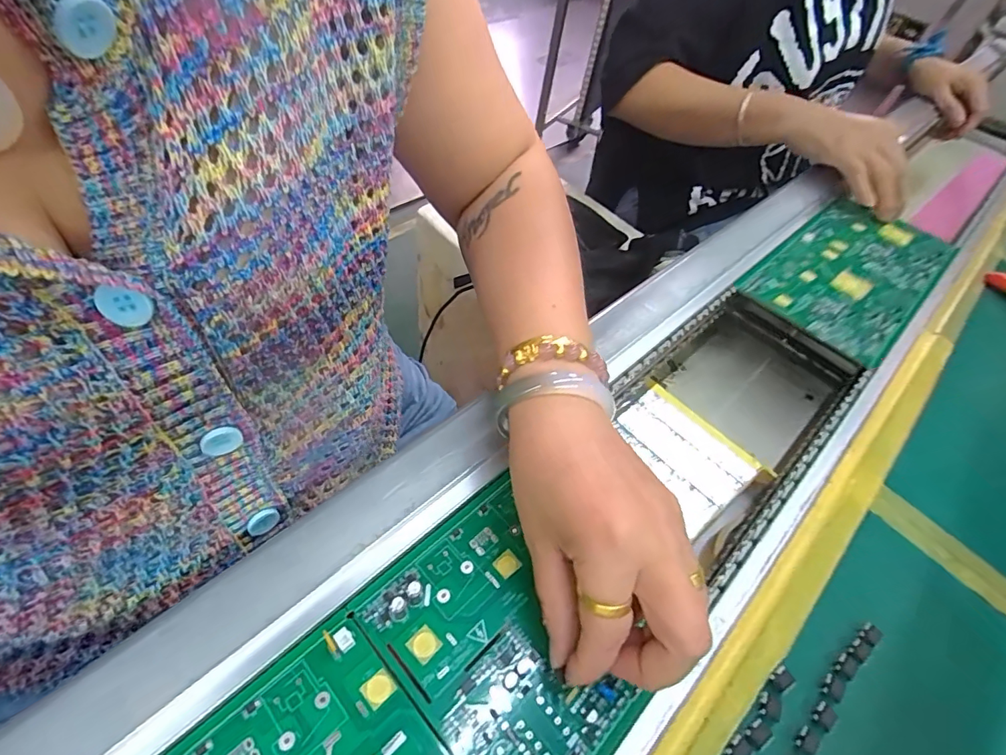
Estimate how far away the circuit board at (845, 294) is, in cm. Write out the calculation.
Endpoints: (762, 259), (897, 339)
Real size ~ 15.0 cm
Size in pixels = sqrt((897 - 762)**2 + (339 - 259)**2) = 157 px
Focal length ~ 490 px
Depth = focal length * real size / size in pixels = 490 * 15.0 / 157 = 46.8 cm
